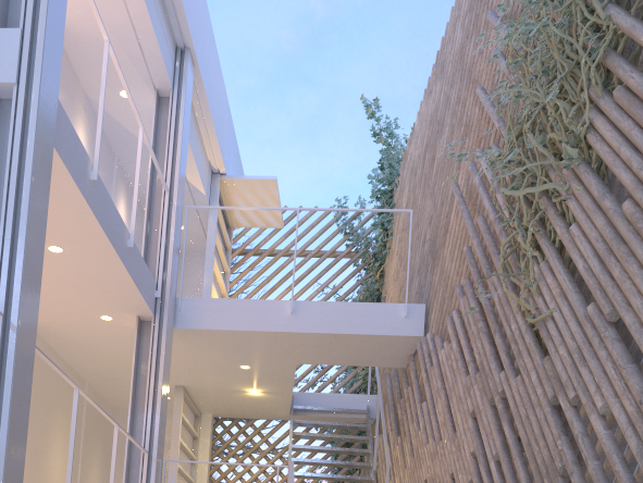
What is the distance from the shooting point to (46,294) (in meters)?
4.29

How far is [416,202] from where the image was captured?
5.50 metres

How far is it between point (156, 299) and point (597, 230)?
272 cm

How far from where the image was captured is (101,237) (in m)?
3.71

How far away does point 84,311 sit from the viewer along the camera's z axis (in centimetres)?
448

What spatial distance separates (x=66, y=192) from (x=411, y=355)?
206 cm

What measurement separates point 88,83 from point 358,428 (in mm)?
2613

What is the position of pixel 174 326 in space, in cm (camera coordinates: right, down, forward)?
(-74, 41, 465)

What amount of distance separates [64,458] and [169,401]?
3.28 ft

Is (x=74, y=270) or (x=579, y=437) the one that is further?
(x=74, y=270)

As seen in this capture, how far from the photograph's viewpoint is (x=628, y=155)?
2.11 meters

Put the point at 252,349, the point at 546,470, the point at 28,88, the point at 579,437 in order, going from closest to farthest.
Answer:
1. the point at 579,437
2. the point at 546,470
3. the point at 28,88
4. the point at 252,349

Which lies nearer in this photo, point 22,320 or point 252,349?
point 22,320

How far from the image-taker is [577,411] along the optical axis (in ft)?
7.15

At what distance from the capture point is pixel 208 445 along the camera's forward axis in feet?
20.2

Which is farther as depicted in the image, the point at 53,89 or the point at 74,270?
the point at 74,270

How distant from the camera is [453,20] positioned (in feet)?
16.5

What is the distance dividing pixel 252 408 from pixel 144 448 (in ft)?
6.42

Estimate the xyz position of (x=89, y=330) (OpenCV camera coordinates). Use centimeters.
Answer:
(-120, 43, 473)

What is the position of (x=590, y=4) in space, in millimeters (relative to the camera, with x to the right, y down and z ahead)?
(645, -529, 2565)

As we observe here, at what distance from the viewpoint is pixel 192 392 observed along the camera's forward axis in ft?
18.8

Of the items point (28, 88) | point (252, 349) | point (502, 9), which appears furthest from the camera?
point (252, 349)

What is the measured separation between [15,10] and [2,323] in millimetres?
987
